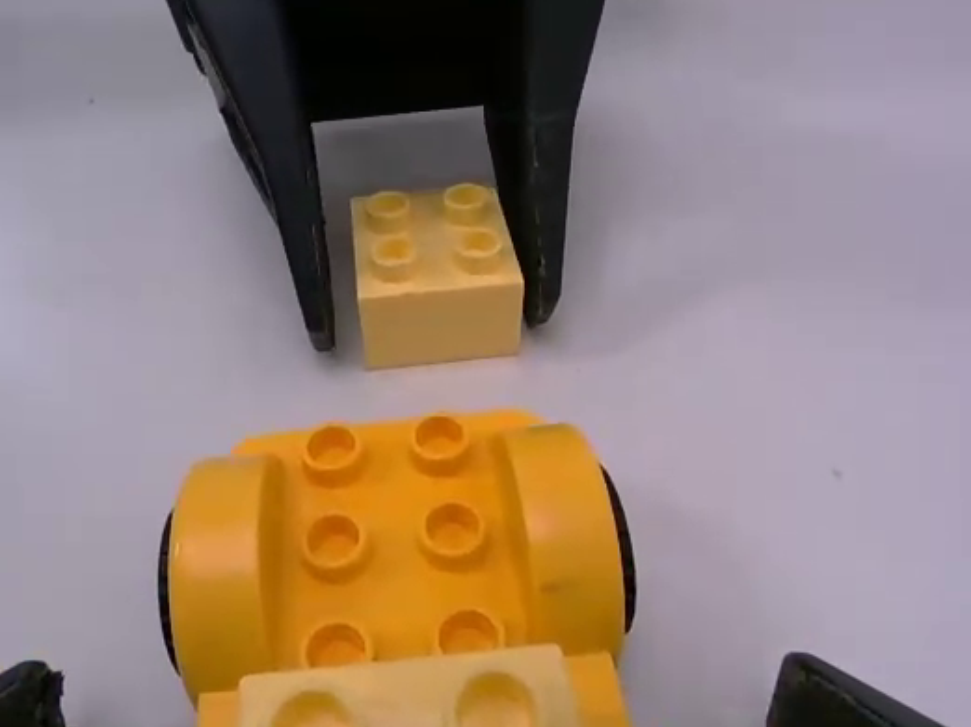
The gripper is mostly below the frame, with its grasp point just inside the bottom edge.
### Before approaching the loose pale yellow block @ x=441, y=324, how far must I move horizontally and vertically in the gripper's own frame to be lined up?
Right: 0.2 in, then up: 1.1 in

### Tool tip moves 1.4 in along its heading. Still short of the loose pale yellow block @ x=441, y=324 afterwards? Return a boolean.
True

